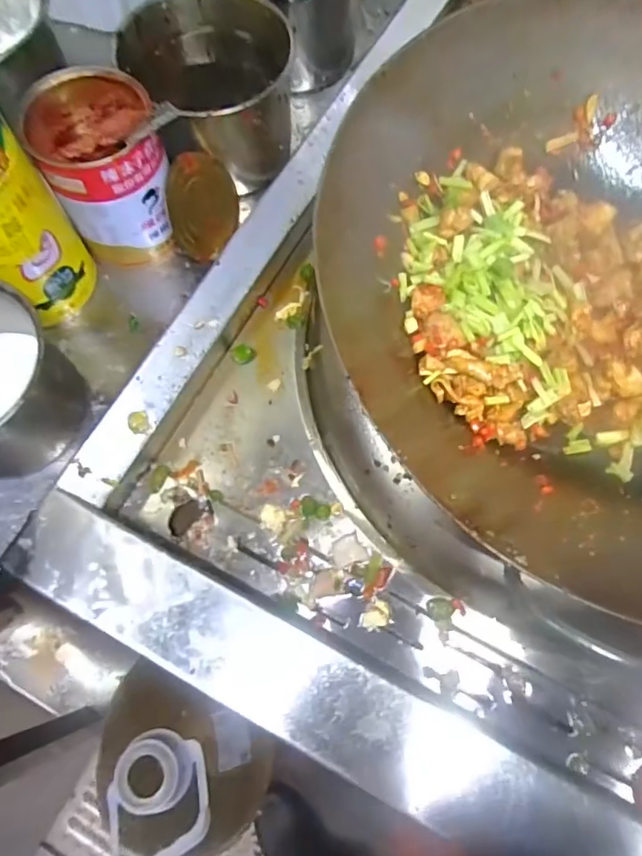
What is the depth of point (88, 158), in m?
0.409
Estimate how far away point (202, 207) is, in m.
0.469
